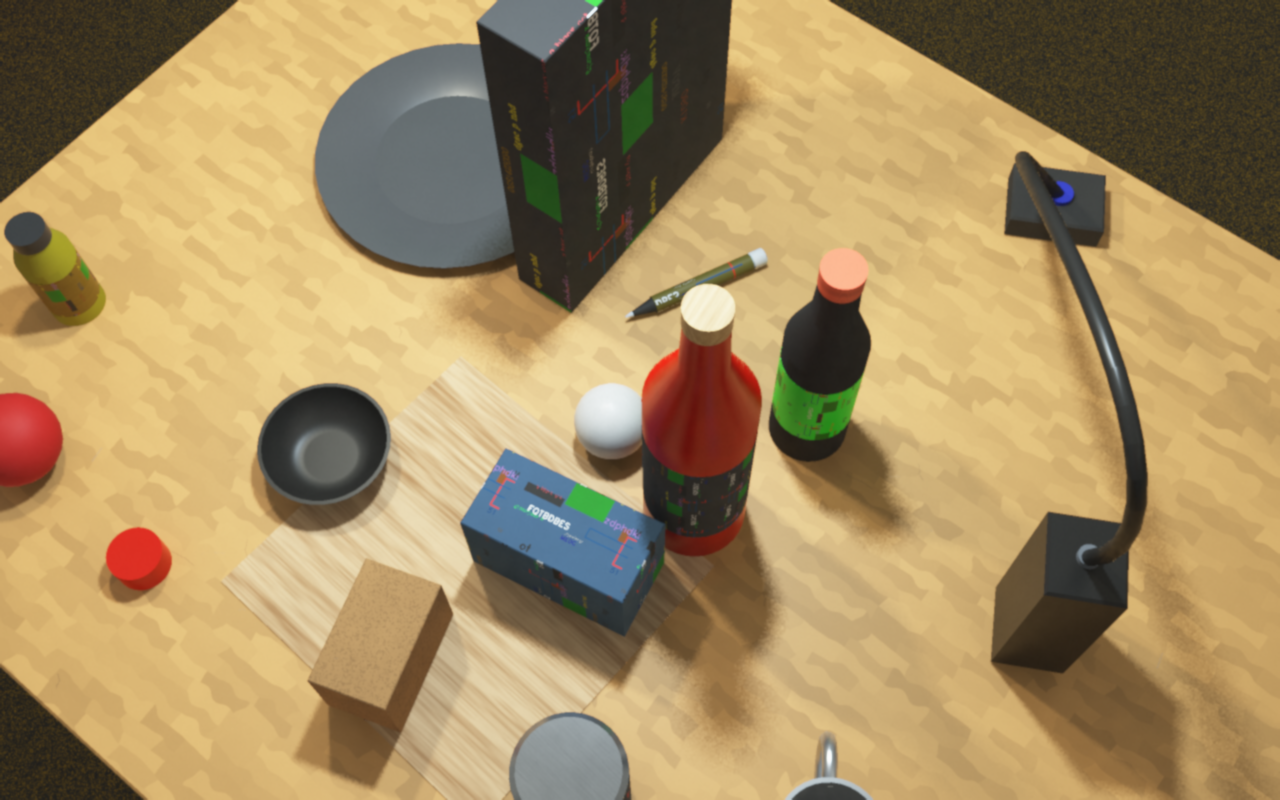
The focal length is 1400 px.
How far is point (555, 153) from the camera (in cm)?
93.0
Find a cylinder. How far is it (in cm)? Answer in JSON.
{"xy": [138, 558], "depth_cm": 100.9}
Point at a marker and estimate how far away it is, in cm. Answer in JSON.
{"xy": [706, 277], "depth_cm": 111.9}
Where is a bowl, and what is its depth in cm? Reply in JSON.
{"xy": [324, 443], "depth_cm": 106.8}
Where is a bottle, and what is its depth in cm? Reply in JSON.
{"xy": [700, 430], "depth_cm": 85.0}
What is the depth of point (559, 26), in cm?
85.7
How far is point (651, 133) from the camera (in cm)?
105.2
